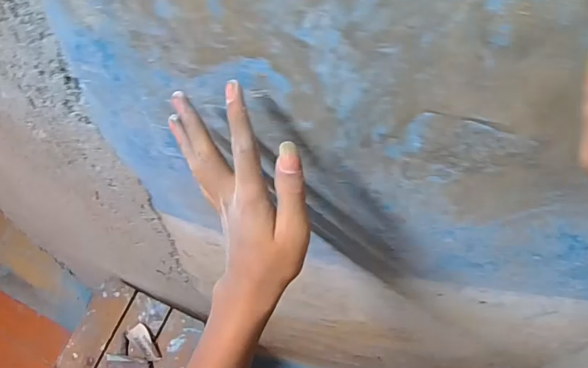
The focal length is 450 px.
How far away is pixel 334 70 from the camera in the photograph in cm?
30.1

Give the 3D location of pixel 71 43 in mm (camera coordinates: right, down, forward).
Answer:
(-215, -122, 369)

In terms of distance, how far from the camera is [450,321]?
671 mm

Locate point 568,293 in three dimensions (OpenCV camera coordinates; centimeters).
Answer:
(36.3, 16.5, 51.1)

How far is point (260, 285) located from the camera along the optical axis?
345 mm

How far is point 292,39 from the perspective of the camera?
289mm

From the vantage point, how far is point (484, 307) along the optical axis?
594 mm

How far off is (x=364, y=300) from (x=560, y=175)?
41.5 centimetres

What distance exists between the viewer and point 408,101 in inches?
12.02

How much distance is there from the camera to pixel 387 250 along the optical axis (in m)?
0.51

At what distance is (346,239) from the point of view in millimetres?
515

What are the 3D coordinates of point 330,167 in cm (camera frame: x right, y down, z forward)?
(3.2, -1.5, 40.1)

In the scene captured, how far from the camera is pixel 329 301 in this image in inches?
28.74
